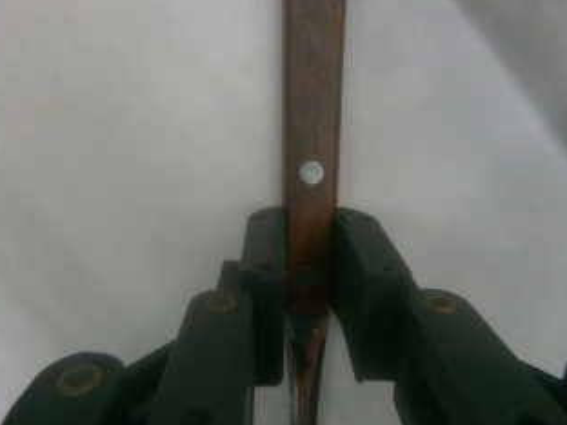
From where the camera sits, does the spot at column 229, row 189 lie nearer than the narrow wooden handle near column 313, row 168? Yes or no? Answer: No.
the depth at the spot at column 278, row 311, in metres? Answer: That's 0.069 m.
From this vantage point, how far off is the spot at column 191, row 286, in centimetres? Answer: The depth is 11.2 cm.
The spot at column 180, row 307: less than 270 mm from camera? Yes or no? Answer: Yes.
